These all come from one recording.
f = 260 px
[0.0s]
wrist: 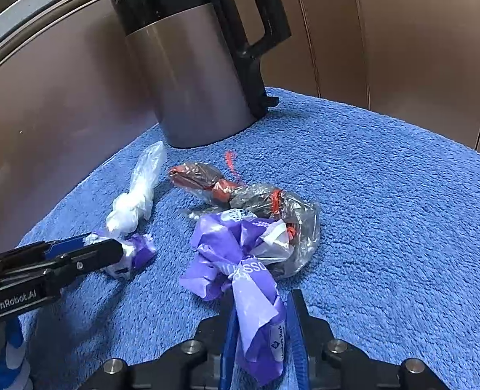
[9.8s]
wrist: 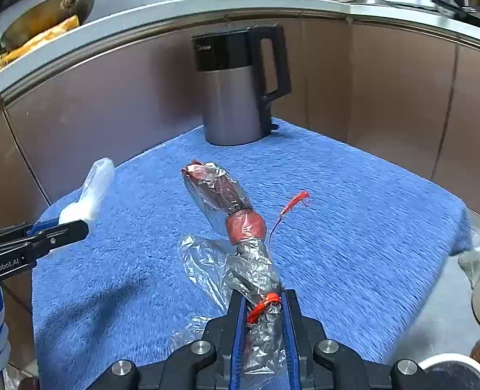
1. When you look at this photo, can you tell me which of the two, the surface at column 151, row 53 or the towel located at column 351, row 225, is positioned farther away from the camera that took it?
surface at column 151, row 53
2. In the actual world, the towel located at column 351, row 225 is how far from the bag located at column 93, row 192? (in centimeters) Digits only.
28.8
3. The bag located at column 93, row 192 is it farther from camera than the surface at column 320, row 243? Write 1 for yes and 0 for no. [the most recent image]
0
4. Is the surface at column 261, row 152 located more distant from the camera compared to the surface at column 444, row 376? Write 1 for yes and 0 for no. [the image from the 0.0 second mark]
1
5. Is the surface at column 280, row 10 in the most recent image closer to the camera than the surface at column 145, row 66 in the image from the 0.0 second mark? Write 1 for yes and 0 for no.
0
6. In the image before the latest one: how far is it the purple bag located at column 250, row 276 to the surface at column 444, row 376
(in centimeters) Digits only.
11.3
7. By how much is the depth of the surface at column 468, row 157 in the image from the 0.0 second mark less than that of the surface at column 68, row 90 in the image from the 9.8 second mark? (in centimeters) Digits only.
25.1
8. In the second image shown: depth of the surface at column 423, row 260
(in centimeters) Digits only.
23.3
